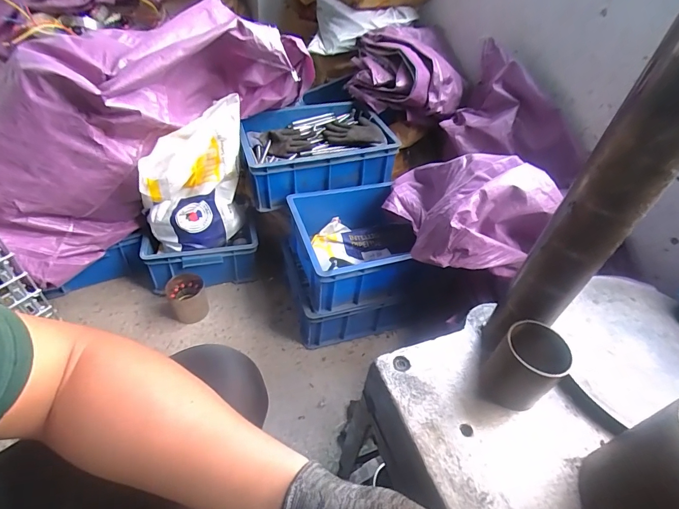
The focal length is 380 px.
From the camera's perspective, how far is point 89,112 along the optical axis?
77.3 centimetres

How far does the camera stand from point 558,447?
0.423 meters

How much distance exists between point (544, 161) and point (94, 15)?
1.640m

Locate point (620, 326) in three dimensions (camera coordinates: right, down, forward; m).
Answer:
(0.391, 0.100, 0.529)

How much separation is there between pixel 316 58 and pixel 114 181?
773mm

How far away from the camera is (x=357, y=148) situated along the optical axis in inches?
40.11

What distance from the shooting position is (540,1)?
3.255 ft

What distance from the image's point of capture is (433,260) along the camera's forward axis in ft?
2.408

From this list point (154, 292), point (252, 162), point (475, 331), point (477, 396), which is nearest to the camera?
point (477, 396)

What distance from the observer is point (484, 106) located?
1029 millimetres

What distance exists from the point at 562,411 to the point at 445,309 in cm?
50.5

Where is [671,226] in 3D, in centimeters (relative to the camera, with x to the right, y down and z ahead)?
(70.8, -5.9, 81.1)

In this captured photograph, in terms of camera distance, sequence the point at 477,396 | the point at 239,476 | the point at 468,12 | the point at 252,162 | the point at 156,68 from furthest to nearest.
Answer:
the point at 468,12 → the point at 252,162 → the point at 156,68 → the point at 477,396 → the point at 239,476

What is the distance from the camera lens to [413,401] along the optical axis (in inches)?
17.56

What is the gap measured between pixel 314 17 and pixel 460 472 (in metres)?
1.803

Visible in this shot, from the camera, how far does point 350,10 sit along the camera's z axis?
4.091 ft

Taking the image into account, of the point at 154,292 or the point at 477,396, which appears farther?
the point at 154,292

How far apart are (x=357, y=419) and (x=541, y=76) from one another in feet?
3.193

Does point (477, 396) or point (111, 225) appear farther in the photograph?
point (111, 225)

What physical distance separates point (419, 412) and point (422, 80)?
884 millimetres

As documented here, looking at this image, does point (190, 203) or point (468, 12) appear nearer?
point (190, 203)

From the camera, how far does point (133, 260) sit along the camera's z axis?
3.332 feet

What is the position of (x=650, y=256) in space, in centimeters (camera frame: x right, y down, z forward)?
(70.5, 0.4, 86.1)
